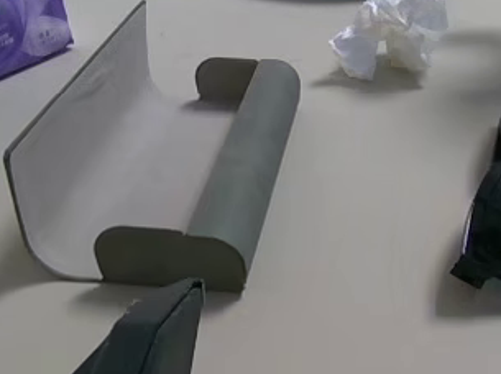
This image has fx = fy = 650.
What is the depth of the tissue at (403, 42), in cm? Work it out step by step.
True span: about 5.2 cm
Opposite edges: (359, 9), (429, 61)
Span in pixels = sqrt((429 - 359)^2 + (61 - 9)^2) = 87 px
Distance = focal length * true span / span in pixels = 650 * 5.2 / 87 = 38.9 cm
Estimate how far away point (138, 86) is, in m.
0.348
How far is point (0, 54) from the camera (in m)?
0.380
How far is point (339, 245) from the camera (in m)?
0.281
